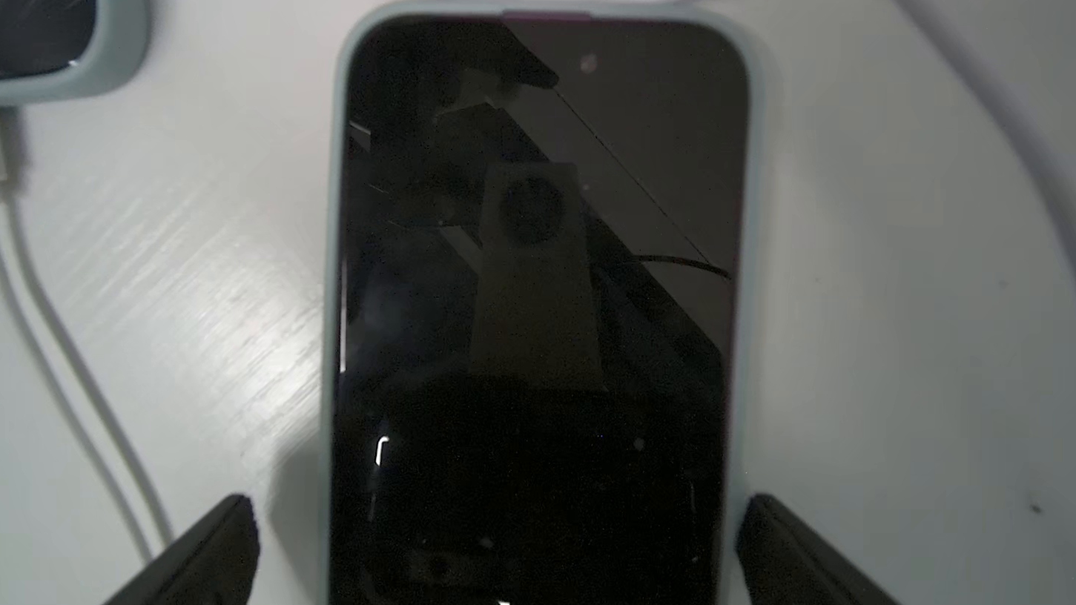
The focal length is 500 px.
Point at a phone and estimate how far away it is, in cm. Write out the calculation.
Position in the image: (539, 184)
Opposite edges: (327, 339), (732, 358)
Size in the image = √((732 − 327)² + (358 − 339)²) = 405 px
Real size ≈ 7.3 cm
Distance from the camera = focal length × real size / size in the image = 500 × 7.3 / 405 = 9.0 cm
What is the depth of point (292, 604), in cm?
10.2
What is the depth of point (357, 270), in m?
0.091
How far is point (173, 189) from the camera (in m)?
0.101
